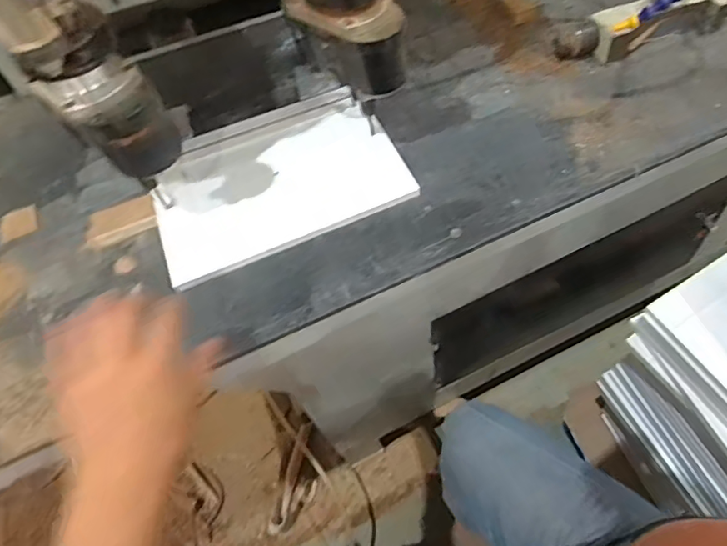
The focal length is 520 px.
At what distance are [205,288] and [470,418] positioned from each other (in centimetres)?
38.1

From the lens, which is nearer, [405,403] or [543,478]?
[543,478]

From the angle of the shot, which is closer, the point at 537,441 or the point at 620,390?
the point at 537,441

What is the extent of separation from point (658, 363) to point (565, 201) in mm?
240

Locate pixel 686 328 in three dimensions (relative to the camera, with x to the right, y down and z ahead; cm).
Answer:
(38.3, 6.7, 57.3)

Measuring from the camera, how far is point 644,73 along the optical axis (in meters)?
0.667

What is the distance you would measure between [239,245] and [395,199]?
18.4cm

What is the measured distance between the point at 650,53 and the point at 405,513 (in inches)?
39.42

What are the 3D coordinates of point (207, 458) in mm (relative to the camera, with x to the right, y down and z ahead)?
(-346, 421, 1278)

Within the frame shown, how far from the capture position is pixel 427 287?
2.386ft

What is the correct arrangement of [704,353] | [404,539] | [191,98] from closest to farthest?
[704,353] → [191,98] → [404,539]

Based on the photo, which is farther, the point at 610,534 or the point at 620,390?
the point at 620,390

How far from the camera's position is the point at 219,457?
4.201 feet

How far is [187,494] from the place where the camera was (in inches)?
47.95

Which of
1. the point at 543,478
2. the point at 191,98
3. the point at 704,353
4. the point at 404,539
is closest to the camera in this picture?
the point at 704,353

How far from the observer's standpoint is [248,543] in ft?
3.829

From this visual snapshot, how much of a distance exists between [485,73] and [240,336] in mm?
486

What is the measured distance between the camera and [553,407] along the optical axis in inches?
47.25

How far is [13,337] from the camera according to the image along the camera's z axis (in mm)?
599

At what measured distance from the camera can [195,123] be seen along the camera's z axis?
73.2 centimetres

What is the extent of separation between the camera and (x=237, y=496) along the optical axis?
4.055 feet

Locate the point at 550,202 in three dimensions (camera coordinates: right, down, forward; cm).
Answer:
(22.1, -8.3, 58.8)

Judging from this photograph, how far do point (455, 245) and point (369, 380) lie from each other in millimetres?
386
